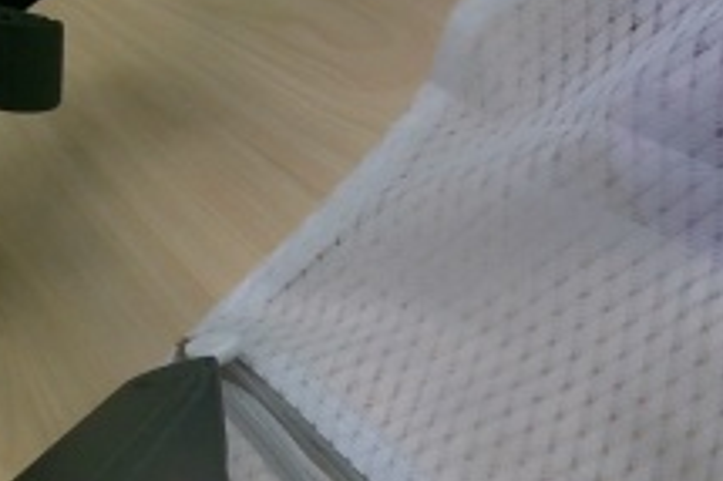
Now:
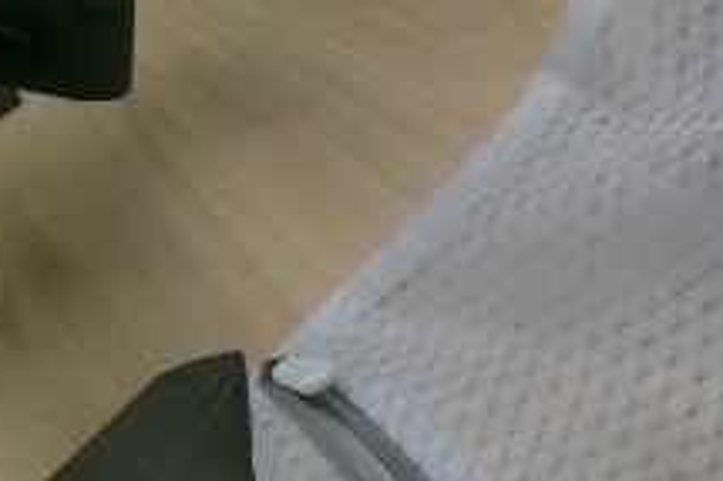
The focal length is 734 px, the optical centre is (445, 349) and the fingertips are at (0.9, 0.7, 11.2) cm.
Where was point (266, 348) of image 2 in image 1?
[181, 330]
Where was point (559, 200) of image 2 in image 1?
[437, 193]
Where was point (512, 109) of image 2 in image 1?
[403, 116]
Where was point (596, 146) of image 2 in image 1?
[470, 147]
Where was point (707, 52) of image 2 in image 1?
[562, 67]
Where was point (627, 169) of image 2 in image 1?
[490, 165]
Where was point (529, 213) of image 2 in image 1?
[412, 205]
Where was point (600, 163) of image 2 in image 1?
[471, 160]
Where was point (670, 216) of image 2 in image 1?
[524, 204]
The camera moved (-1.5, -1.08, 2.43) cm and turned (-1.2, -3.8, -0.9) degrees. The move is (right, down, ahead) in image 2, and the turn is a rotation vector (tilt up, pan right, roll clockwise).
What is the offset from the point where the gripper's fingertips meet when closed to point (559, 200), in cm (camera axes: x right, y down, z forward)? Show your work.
In image 1: (437, 193)
Lens distortion: small
Corrected for the turn = (437, 193) rotated by (1.2, 3.8, 0.9) degrees = (488, 177)
Parallax in x = 488 - 559 = -71 px
Pixels from centre = 488 - 445 = 43 px
Depth = (focal length * move right - pixels from centre * move ahead) / parallax = (734 * (-1.5) - 43 * 2.43) / (-71) = (-1101 - 104.49) / (-71) = -1205.49 / (-71) = 17.0 cm
Right of the camera = (x - centre x) * depth / focal length = (559 - 445) * 17.0 / 734 = 2.6 cm
Down from the camera = (y - centre y) * depth / focal length = (200 - 349) * 17.0 / 734 = -3.5 cm
From the fingertips = (right, down, depth) - fingertips = (2.6, -3.5, 17.0) - (0.9, 0.7, 11.2) = (1.7, -4.2, 5.8) cm
Between the fingers? no
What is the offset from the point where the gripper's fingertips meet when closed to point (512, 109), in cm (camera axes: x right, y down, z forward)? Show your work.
In image 1: (403, 116)
Lens distortion: small
Corrected for the turn = (403, 116) rotated by (1.2, 3.8, 0.9) degrees = (455, 99)
Parallax in x = 455 - 512 = -57 px
Pixels from centre = 455 - 445 = 10 px
Depth = (focal length * move right - pixels from centre * move ahead) / parallax = (734 * (-1.5) - 10 * 2.43) / (-57) = (-1101 - 24.3) / (-57) = -1125.3 / (-57) = 19.7 cm
Right of the camera = (x - centre x) * depth / focal length = (512 - 445) * 19.7 / 734 = 1.8 cm
Down from the camera = (y - centre y) * depth / focal length = (109 - 349) * 19.7 / 734 = -6.4 cm
From the fingertips = (right, down, depth) - fingertips = (1.8, -6.4, 19.7) - (0.9, 0.7, 11.2) = (0.9, -7.1, 8.5) cm
Between the fingers? no
